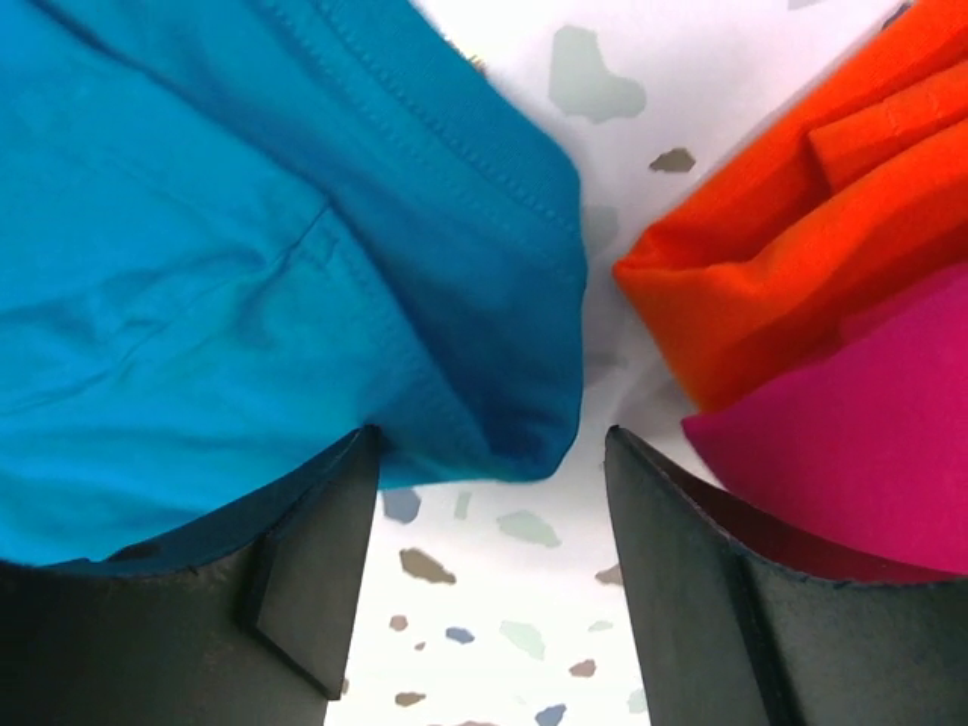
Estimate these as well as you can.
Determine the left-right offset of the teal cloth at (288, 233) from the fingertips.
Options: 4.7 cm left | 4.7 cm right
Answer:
4.7 cm left
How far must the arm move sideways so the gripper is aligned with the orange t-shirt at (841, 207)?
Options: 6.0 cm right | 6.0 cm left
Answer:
6.0 cm right
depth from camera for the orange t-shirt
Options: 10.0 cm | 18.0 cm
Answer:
10.0 cm
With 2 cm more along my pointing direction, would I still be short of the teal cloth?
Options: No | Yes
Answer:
Yes
